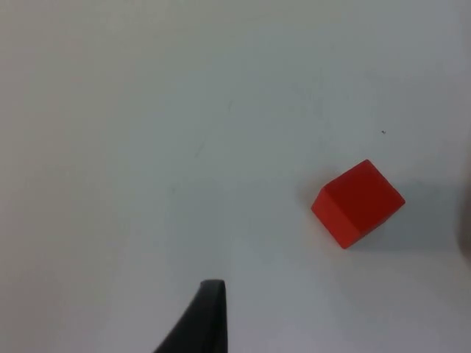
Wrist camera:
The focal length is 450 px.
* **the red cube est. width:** 2.6 inches
